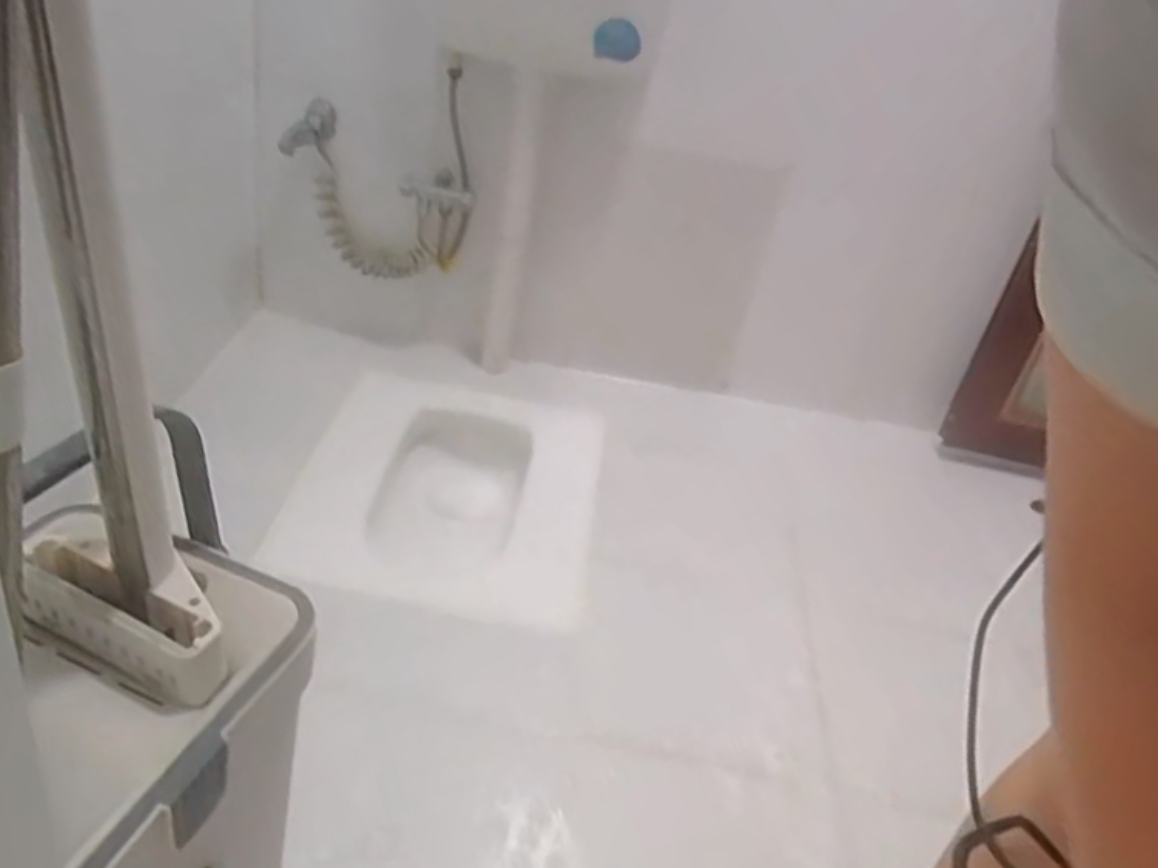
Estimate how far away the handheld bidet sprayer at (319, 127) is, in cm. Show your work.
Endpoints: (449, 61), (449, 269)
Actual size ≈ 33.5 cm
Size in the image = 269 - 61 = 208 px
Focal length ≈ 890 px
Depth = focal length · actual size / size in the image = 890 · 33.5 / 208 = 143.3 cm
